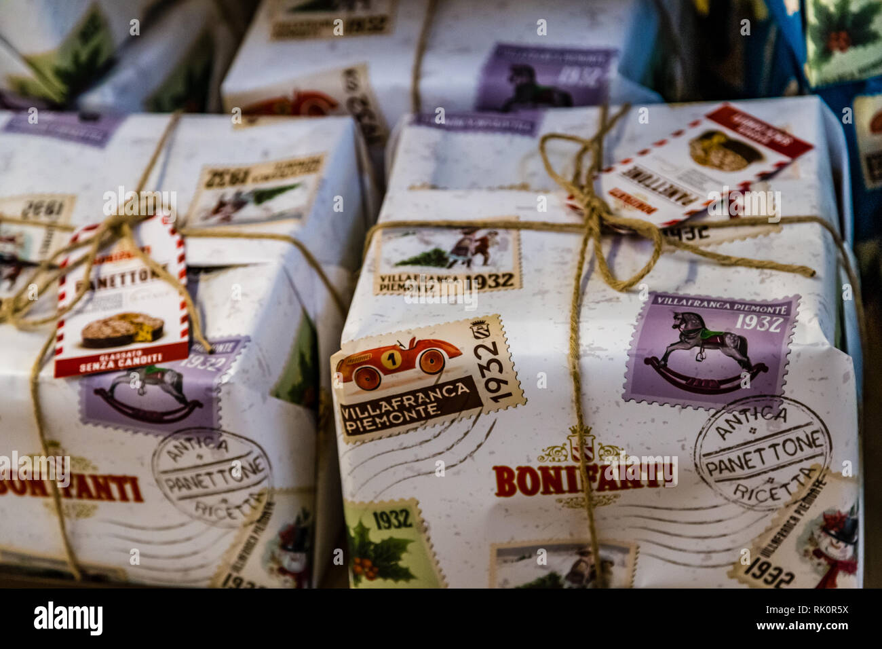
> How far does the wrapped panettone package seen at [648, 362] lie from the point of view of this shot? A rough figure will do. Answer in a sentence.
The wrapped panettone package seen at [648, 362] sits 52 cm from the camera.
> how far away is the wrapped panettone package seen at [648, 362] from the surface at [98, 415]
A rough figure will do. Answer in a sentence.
The distance from the surface at [98, 415] to the wrapped panettone package seen at [648, 362] is 21 cm.
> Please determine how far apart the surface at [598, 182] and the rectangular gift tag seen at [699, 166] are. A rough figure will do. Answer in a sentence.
The Euclidean distance from the surface at [598, 182] to the rectangular gift tag seen at [699, 166] measures 4 cm.
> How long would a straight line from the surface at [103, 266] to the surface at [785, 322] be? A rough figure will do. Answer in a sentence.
The segment joining the surface at [103, 266] and the surface at [785, 322] has a length of 28 cm.
